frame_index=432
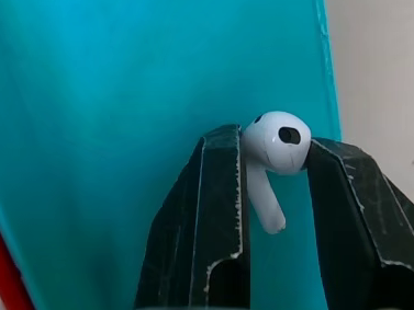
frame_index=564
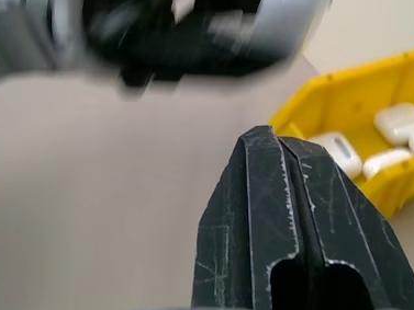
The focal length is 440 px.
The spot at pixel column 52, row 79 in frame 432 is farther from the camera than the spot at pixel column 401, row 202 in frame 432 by 2.7 centimetres.
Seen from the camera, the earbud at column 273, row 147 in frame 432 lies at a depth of 9.1 centimetres.
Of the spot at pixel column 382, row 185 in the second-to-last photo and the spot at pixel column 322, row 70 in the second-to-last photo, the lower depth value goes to the spot at pixel column 382, row 185 in the second-to-last photo.
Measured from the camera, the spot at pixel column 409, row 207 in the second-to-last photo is 6.9 centimetres away.
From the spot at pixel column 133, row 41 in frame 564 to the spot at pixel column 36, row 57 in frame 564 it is 8.3 centimetres.
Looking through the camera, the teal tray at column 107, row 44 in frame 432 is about 9.7 centimetres away.
